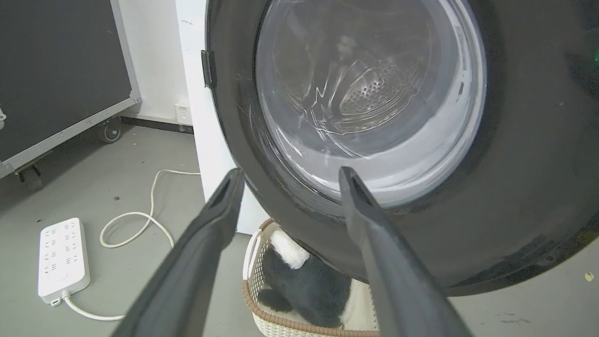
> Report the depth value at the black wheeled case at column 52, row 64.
~70.2 cm
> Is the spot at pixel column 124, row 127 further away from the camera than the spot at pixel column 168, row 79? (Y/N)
Y
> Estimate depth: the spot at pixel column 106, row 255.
~60.8 cm
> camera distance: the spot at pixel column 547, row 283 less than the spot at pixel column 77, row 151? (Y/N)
Y
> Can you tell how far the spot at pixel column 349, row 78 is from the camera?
~42.3 cm
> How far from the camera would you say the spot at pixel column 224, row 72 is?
~39.1 cm
